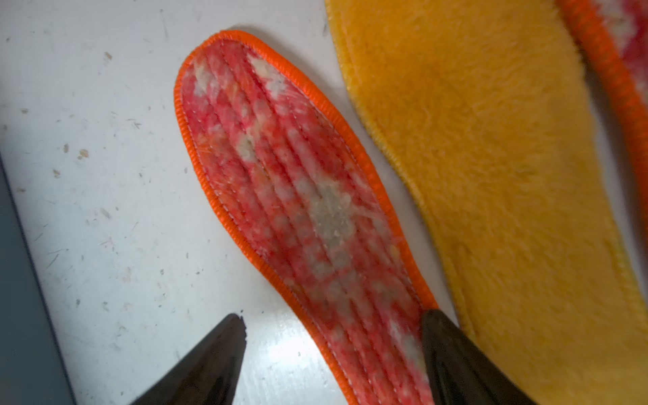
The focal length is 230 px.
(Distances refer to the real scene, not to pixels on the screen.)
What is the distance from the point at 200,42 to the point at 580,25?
15.9 centimetres

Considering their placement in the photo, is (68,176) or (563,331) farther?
(68,176)

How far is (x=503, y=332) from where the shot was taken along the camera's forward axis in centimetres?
8.8

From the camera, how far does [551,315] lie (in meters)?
0.08

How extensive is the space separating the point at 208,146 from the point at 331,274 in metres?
0.08

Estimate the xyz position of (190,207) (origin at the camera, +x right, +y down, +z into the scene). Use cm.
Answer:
(-7.5, 0.5, 12.3)

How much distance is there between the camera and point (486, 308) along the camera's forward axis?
89 mm

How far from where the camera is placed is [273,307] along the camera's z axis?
0.12 m

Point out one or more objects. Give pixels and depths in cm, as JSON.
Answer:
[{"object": "yellow insole", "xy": [491, 174], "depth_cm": 8.5}, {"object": "outer red insole", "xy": [298, 210], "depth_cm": 10.0}]

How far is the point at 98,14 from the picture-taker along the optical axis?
12.9 cm

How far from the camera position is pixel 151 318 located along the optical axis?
132 millimetres

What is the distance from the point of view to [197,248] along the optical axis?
0.12 m

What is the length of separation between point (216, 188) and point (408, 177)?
0.09m

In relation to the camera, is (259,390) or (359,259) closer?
(359,259)

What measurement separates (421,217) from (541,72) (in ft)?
0.21

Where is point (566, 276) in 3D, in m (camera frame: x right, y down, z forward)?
(0.087, 0.027, 0.083)

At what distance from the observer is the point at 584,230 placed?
8.1cm

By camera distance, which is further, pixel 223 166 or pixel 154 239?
pixel 154 239
